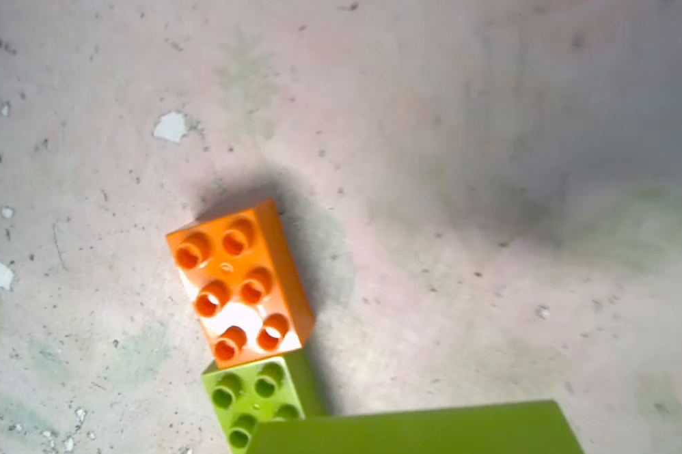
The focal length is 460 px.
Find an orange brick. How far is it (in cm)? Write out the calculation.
Location: (230, 253)
Endpoints: (219, 218), (267, 356)
Span in the image = √((267 − 219)² + (356 − 218)²) = 146 px
Real span ≈ 4.7 cm
Depth = focal length × real span / span in the image = 460 × 4.7 / 146 = 14.8 cm
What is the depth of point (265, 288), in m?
0.152
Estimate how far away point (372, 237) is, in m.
0.169
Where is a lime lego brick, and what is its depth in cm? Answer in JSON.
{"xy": [257, 392], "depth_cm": 16.0}
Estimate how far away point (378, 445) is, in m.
0.078
